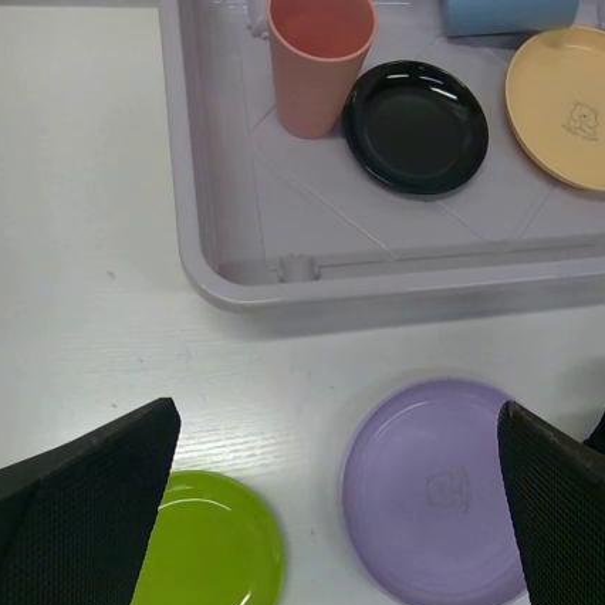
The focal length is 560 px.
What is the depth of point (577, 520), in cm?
9.3
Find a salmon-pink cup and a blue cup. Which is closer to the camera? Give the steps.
Salmon-pink cup: at (320, 36), depth ~ 48.5 cm
Blue cup: at (467, 22), depth ~ 57.9 cm
Depths: 48.5 < 57.9
Closer: salmon-pink cup
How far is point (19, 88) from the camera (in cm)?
51.4
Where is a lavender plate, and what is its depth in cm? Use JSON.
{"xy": [428, 517], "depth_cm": 48.6}
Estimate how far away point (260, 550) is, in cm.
45.4
